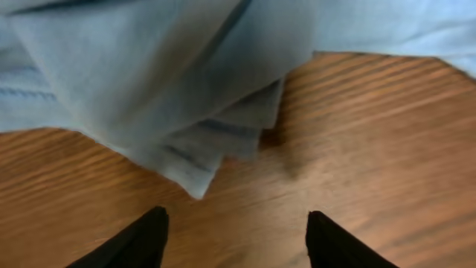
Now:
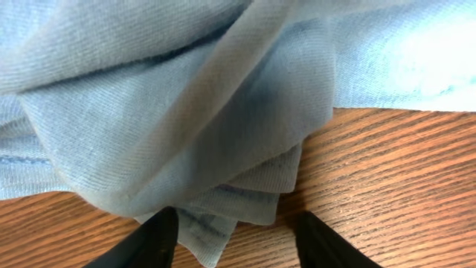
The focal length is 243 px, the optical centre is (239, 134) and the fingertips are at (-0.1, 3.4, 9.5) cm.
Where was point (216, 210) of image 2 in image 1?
[203, 146]
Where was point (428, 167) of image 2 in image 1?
[393, 110]
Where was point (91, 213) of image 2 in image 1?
[83, 152]
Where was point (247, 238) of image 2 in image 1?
[230, 174]
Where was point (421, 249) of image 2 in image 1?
[380, 181]
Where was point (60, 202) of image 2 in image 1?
[52, 142]
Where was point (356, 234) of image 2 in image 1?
[328, 169]
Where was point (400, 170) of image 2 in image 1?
[369, 112]
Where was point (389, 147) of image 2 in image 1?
[361, 91]
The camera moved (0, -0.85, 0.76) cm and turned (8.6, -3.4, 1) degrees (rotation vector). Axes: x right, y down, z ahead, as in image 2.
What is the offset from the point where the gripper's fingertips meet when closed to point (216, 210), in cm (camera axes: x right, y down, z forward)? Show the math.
Match in image 1: (203, 146)
Lens distortion: small
Corrected for the turn = (203, 146) rotated by (-8.6, 3.4, -1) degrees = (218, 183)
Disparity in y = 183 - 210 = -27 px
Pixels from centre = 183 - 134 = 49 px
Depth = (focal length * move down - pixels from centre * move ahead) / disparity = (243 * (-0.85) - 49 * 0.76) / (-27) = (-206.55 - 37.24) / (-27) = -243.79 / (-27) = 9.0 cm
Right of the camera = (x - centre x) * depth / focal length = (216 - 239) * 9.0 / 243 = -0.9 cm
Down from the camera = (y - centre y) * depth / focal length = (210 - 134) * 9.0 / 243 = 2.8 cm
Offset = (right, down, depth) - fingertips = (-0.9, 2.8, 9.0) - (-0.1, 3.4, 9.5) = (-0.8, -0.6, -0.5) cm
Would closing now pinch that exact spot? yes
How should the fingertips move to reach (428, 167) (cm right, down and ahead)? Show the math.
Match in image 1: (393, 110)
Lens distortion: small
Corrected for the turn = (393, 110) rotated by (-8.6, 3.4, -1) degrees = (413, 143)
Disparity in y = 143 - 167 = -24 px
Pixels from centre = 143 - 134 = 9 px
Depth = (focal length * move down - pixels from centre * move ahead) / disparity = (243 * (-0.85) - 9 * 0.76) / (-24) = (-206.55 - 6.84) / (-24) = -213.39 / (-24) = 8.9 cm
Right of the camera = (x - centre x) * depth / focal length = (428 - 239) * 8.9 / 243 = 6.9 cm
Down from the camera = (y - centre y) * depth / focal length = (167 - 134) * 8.9 / 243 = 1.2 cm
Offset = (right, down, depth) - fingertips = (6.9, 1.2, 8.9) - (-0.1, 3.4, 9.5) = (7.0, -2.2, -0.6) cm
Would closing now pinch that exact spot? no
